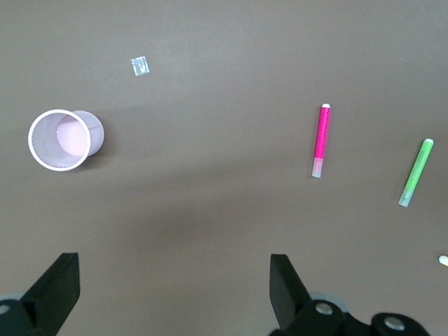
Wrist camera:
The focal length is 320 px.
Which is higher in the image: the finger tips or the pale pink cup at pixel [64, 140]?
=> the pale pink cup at pixel [64, 140]
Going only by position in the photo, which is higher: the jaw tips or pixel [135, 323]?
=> the jaw tips
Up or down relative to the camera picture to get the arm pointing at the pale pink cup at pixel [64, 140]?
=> up
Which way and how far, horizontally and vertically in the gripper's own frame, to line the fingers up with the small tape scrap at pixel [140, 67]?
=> 85 mm left, 150 mm up
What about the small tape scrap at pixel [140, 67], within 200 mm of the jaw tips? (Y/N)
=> N
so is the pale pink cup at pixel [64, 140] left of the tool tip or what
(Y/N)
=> Y
